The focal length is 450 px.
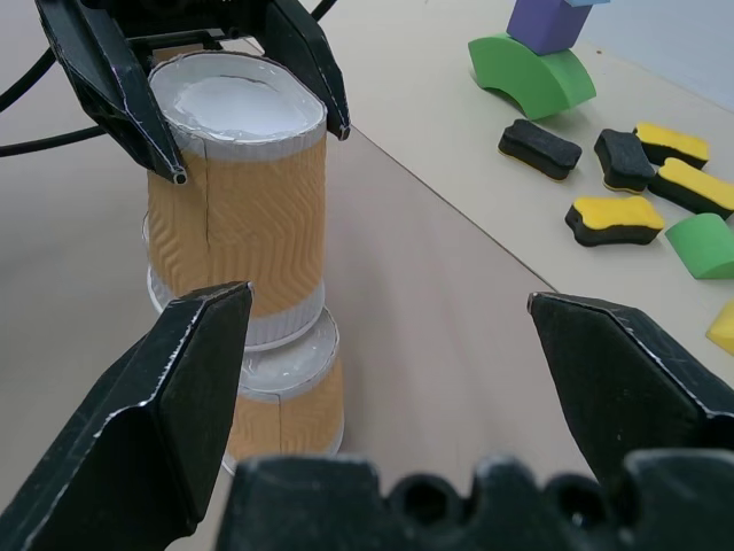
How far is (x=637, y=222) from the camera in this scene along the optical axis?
347 mm

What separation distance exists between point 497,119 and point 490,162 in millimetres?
75

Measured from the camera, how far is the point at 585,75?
44.8 cm

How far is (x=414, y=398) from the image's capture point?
25.9 cm

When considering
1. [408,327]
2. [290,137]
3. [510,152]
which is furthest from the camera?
[510,152]

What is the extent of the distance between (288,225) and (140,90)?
53mm

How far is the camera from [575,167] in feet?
1.370

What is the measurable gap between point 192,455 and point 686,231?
411 mm

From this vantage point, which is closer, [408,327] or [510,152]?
[408,327]

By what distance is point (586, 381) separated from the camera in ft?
0.264

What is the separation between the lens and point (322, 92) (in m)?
0.145

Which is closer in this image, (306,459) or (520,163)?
(306,459)

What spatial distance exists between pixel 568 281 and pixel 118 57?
30.7 centimetres

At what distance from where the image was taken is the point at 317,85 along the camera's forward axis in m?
0.147

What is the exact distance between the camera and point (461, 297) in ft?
1.022

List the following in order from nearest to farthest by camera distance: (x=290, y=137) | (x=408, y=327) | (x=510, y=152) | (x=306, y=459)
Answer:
(x=306, y=459), (x=290, y=137), (x=408, y=327), (x=510, y=152)

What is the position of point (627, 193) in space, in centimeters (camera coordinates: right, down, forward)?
(23.7, -7.1, 39.9)

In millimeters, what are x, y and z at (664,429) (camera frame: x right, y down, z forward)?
(43, 22, 63)

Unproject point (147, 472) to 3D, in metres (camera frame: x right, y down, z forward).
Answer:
(-0.029, 0.027, 0.061)

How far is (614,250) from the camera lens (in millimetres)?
353

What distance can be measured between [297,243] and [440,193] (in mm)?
255

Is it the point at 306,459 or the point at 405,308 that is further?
the point at 405,308

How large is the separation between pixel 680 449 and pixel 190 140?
0.118 meters
